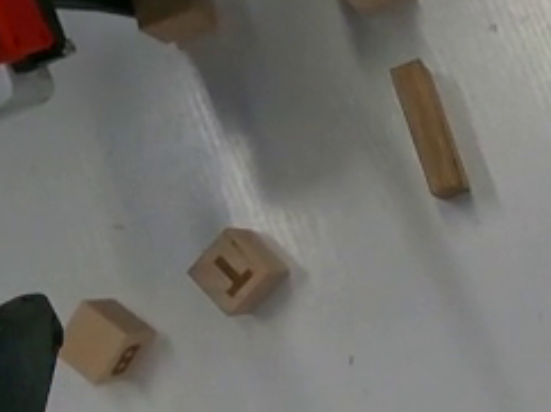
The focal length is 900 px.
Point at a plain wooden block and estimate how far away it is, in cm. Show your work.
Location: (105, 338)
Endpoints: (80, 371), (126, 309)
Size in pixels = sqrt((126 - 80)**2 + (371 - 309)**2) = 77 px
Physical size ~ 3.6 cm
Distance from the camera = focal length * physical size / size in pixels = 900 * 3.6 / 77 = 42.1 cm
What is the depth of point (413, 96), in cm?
39.1
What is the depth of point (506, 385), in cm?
40.1
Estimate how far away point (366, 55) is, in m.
0.428
